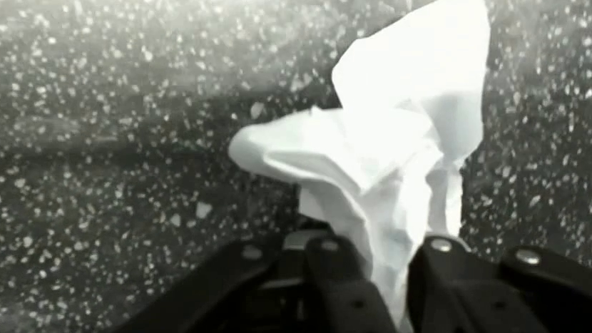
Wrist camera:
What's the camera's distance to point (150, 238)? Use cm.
17.2 cm

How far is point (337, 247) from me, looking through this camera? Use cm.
12.9 cm

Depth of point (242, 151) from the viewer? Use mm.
148 mm

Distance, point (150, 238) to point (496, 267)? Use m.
0.106 m

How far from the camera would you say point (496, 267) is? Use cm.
12.7 cm

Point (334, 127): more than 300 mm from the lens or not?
no

